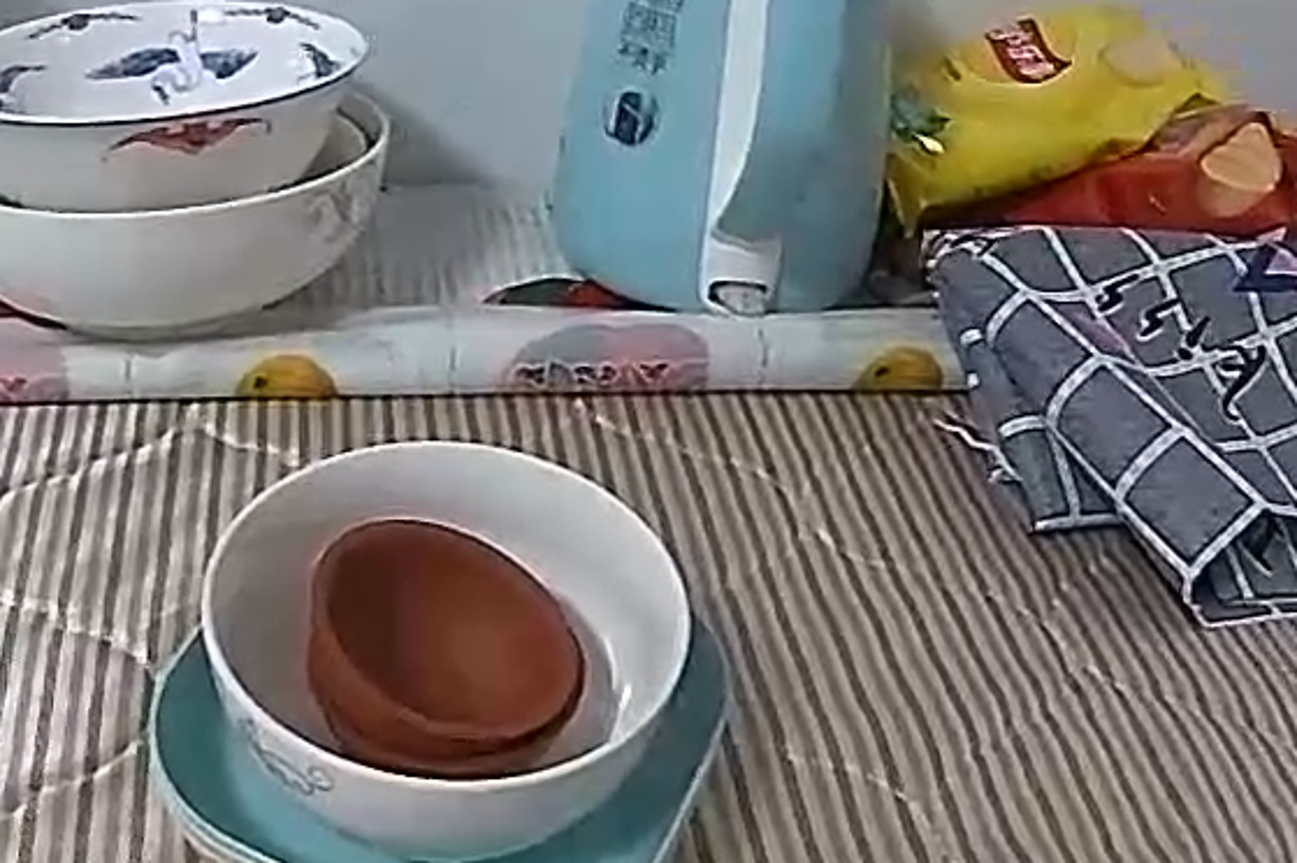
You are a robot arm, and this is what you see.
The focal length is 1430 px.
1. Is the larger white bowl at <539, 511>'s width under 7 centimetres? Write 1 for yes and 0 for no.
0
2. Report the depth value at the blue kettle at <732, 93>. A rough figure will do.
Approximately 54 centimetres
